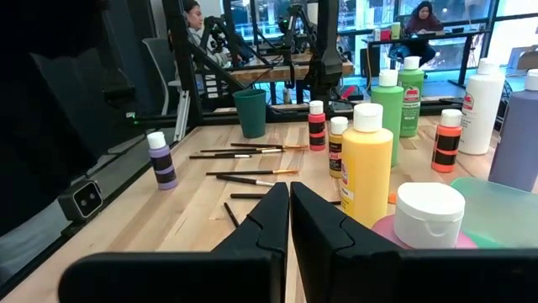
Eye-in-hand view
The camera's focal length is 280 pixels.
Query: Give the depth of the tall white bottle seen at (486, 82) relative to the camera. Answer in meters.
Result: 0.440 m.
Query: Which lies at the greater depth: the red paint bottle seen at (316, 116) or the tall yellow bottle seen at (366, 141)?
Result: The red paint bottle.
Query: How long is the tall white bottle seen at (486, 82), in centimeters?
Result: 16.0 cm.
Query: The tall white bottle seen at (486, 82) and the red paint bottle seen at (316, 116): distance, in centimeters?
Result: 28.2 cm.
